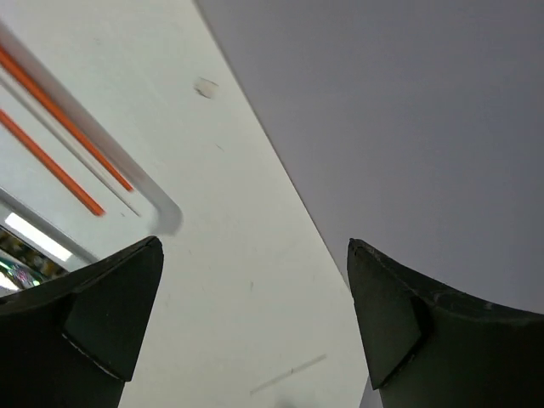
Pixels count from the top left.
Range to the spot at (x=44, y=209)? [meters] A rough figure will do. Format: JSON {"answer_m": 0.26}
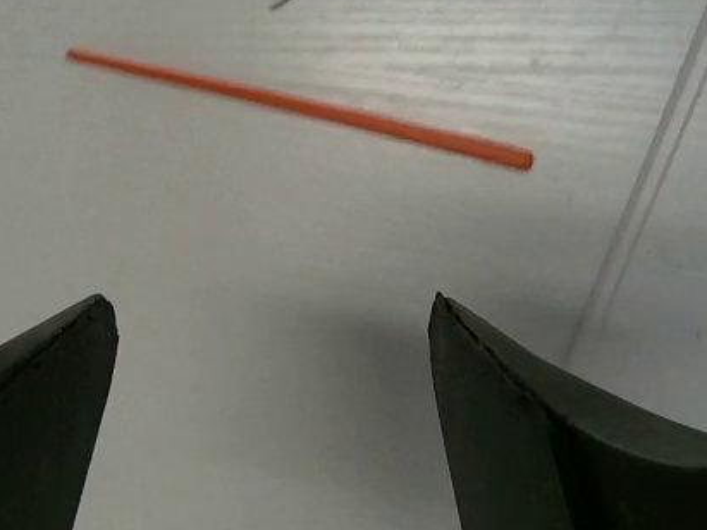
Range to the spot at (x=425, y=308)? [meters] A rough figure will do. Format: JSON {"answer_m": 0.25}
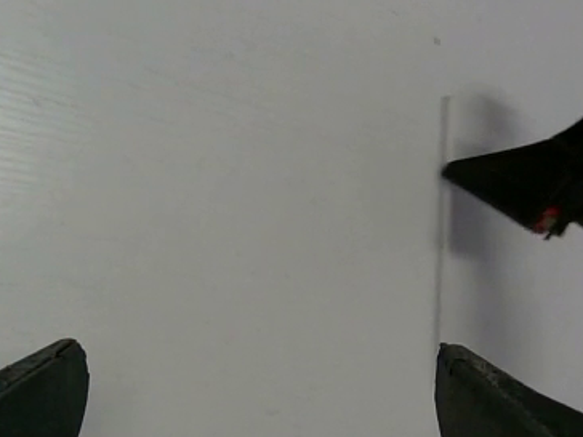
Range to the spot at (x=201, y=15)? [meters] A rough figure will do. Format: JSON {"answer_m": 0.34}
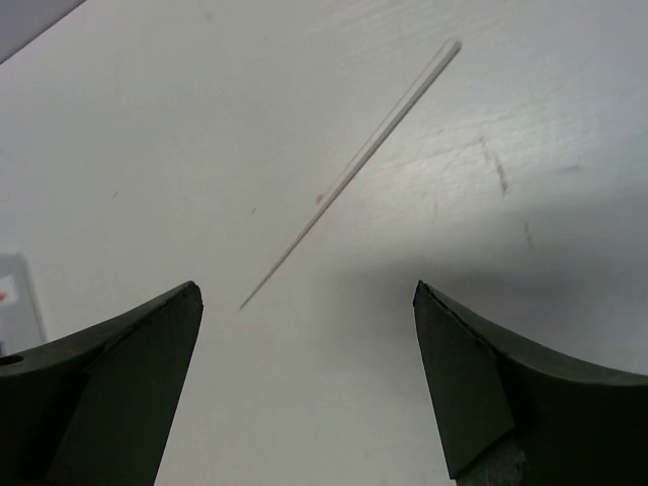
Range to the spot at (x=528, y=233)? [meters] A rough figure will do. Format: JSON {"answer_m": 0.21}
